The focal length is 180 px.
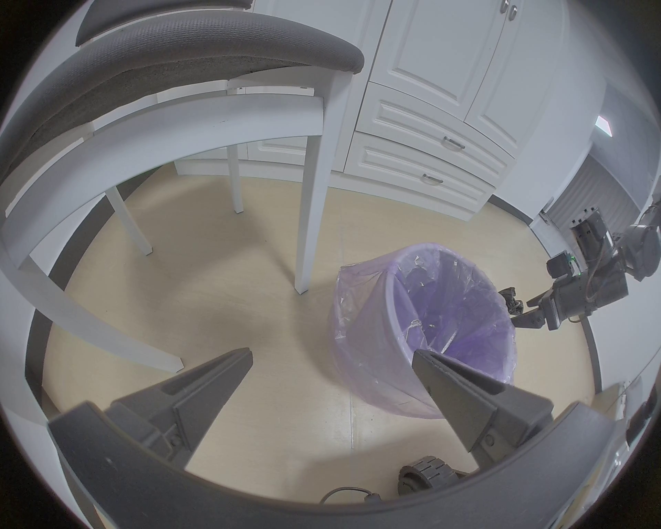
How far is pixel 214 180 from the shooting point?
0.66 metres

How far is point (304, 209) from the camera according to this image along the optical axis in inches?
9.63

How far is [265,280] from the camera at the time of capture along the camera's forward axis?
0.43 metres

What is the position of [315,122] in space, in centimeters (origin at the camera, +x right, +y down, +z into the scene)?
(-1.4, -13.8, 14.4)

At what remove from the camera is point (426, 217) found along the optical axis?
0.79m

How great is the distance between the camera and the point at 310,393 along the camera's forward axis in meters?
0.30

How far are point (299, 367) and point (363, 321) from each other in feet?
0.70

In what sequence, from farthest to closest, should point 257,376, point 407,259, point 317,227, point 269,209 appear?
1. point 269,209
2. point 257,376
3. point 317,227
4. point 407,259

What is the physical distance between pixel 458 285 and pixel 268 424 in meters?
0.42

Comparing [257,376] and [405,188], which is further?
[405,188]

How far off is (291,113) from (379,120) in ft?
1.93

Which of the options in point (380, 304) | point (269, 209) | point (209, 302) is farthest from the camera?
point (269, 209)

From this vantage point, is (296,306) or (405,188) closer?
(296,306)

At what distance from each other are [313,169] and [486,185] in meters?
0.97

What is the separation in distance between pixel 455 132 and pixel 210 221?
3.156ft

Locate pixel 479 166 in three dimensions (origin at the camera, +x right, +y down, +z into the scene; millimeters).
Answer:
(678, -448, 595)

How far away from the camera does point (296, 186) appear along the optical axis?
28.49 inches

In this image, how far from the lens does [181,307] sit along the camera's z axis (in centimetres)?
34.2

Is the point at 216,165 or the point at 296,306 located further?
the point at 216,165

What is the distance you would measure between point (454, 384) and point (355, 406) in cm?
34.4

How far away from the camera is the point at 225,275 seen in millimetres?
418

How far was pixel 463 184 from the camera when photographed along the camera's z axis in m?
0.69

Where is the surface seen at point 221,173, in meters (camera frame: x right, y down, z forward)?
(-0.491, -0.415, 0.676)
